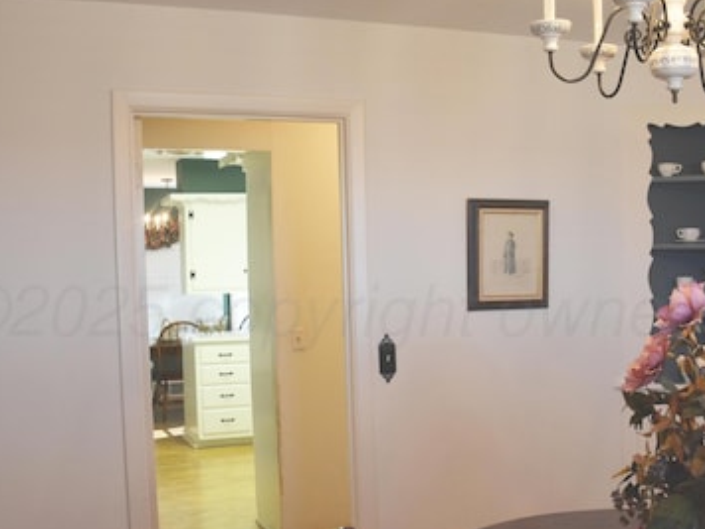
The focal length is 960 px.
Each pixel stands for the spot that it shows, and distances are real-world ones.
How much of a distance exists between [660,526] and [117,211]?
91.0 inches

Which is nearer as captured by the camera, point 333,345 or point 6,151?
point 6,151

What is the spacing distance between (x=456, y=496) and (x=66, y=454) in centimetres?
148

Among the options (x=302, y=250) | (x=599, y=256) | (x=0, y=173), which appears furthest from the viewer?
(x=302, y=250)

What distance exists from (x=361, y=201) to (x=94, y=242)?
38.1 inches

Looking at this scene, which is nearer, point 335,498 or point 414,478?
point 414,478

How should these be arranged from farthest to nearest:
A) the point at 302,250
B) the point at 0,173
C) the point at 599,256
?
the point at 302,250, the point at 599,256, the point at 0,173

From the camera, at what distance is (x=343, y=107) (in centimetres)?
368

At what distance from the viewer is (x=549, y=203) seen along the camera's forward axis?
12.8 ft

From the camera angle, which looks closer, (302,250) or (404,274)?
(404,274)

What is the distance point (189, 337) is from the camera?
317 inches

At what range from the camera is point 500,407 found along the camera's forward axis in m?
3.84

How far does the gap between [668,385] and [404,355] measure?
6.37 feet

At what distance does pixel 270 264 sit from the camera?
487 cm

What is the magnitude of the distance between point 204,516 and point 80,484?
7.47 feet

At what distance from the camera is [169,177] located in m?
9.87

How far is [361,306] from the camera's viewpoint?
3.68m

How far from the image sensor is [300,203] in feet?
15.9

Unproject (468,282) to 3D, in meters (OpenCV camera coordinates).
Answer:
(0.46, 0.07, 3.81)

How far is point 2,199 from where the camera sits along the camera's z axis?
3.36m

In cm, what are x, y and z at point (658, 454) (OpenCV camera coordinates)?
(60, 37, 181)

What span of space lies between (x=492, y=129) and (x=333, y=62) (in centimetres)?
68

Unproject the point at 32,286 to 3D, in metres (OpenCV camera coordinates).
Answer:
(-1.07, 0.08, 3.38)
